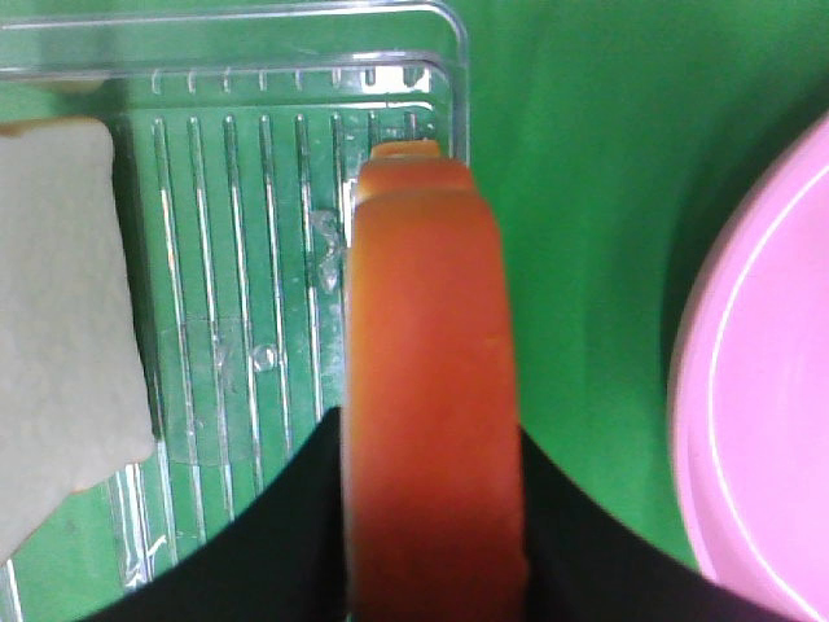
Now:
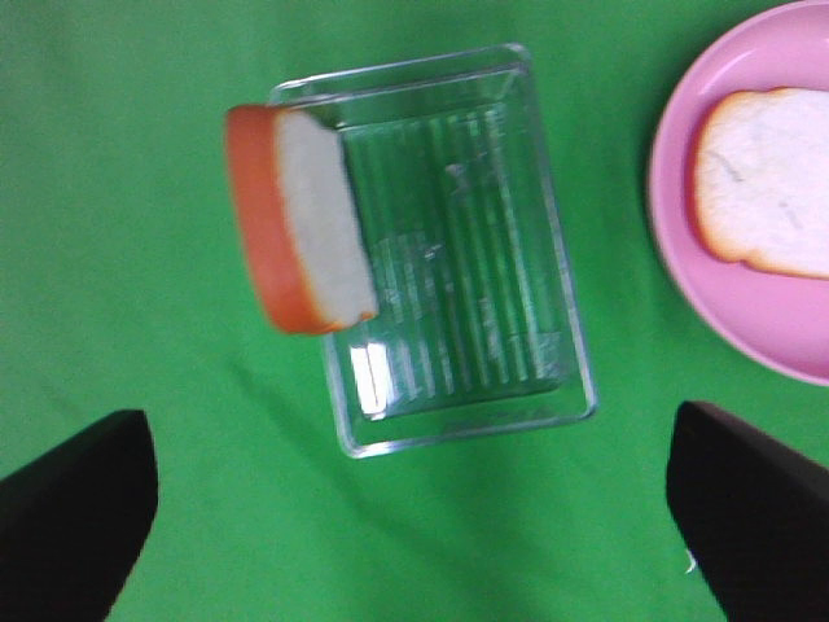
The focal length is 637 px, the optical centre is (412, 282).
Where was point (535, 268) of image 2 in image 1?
hidden
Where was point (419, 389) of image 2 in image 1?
hidden
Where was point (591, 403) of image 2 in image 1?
out of view
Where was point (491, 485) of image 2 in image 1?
out of view
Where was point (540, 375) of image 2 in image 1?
hidden
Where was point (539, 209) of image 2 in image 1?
hidden
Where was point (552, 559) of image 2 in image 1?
out of view
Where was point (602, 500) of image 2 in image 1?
out of view
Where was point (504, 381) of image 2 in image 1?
hidden
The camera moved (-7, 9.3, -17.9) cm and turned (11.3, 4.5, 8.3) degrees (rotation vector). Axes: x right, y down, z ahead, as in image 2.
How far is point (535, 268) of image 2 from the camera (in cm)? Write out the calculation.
In image 1: hidden, so can't triangulate
Depth ≈ 37.7 cm
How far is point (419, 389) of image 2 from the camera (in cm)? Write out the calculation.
In image 1: hidden, so can't triangulate
Depth ≈ 37.8 cm
